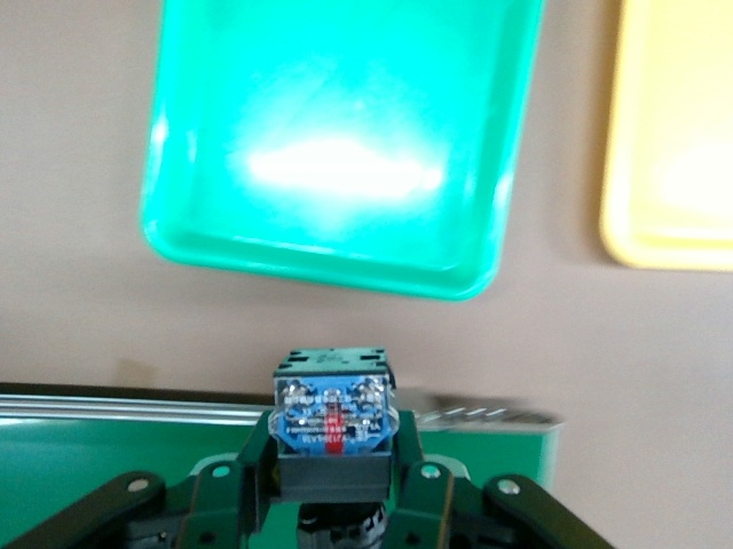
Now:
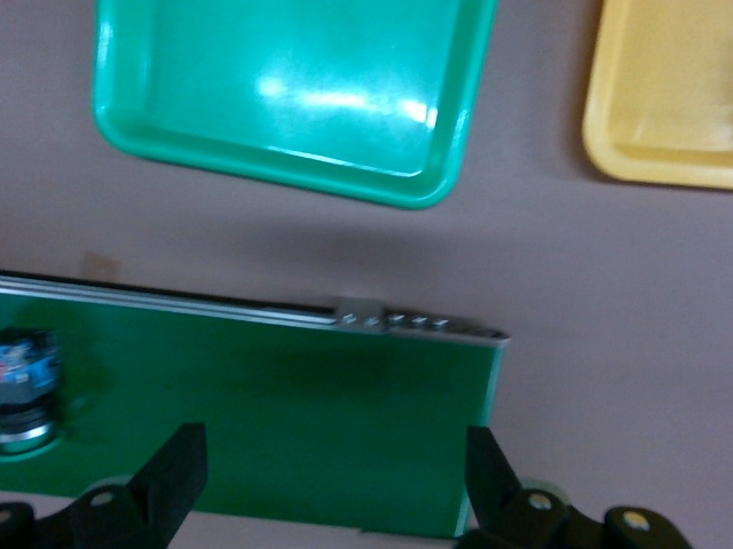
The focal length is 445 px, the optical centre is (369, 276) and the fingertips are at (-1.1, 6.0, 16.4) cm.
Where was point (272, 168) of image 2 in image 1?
[314, 269]
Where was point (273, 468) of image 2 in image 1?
out of view
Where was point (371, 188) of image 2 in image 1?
[412, 283]
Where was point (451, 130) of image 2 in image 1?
[487, 227]
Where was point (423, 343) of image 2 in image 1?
[479, 436]
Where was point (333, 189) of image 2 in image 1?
[376, 286]
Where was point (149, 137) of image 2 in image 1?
[195, 246]
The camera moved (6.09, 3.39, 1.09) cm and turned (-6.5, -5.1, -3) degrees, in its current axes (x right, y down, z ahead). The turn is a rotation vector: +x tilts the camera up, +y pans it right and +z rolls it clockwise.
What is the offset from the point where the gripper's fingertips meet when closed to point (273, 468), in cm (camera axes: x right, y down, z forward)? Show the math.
Match in image 1: out of view, so can't triangulate
Depth ≈ 30.3 cm
Right of the camera = (x - centre x) × depth / focal length = (273 - 369) × 30.3 / 445 = -6.5 cm
Down from the camera = (y - centre y) × depth / focal length = (468 - 276) × 30.3 / 445 = 13.1 cm
Offset = (right, down, depth) - fingertips = (-6.5, 13.1, 30.3) - (-1.1, 6.0, 16.4) = (-5.4, 7.1, 13.9) cm
Is that point where the fingertips would close? no
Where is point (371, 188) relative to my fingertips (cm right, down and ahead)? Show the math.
Match in image 1: (412, 283)
Lens distortion: small
Without the rotation = (412, 283) rotated by (6.5, 5.1, 3) degrees = (454, 235)
Shift in x = 454 - 371 = 83 px
Pixels from centre = 454 - 369 = 85 px
Depth = (focal length × move right - pixels from centre × move ahead) / shift = (445 × 6.09 - 85 × 1.09) / 83 = (2710.05 - 92.65) / 83 = 2617.4 / 83 = 31.5 cm
Right of the camera = (x - centre x) × depth / focal length = (371 - 369) × 31.5 / 445 = 0.1 cm
Down from the camera = (y - centre y) × depth / focal length = (188 - 276) × 31.5 / 445 = -6.2 cm
Offset = (right, down, depth) - fingertips = (0.1, -6.2, 31.5) - (-1.1, 6.0, 16.4) = (1.2, -12.2, 15.1) cm
Is that point where the fingertips would close? no
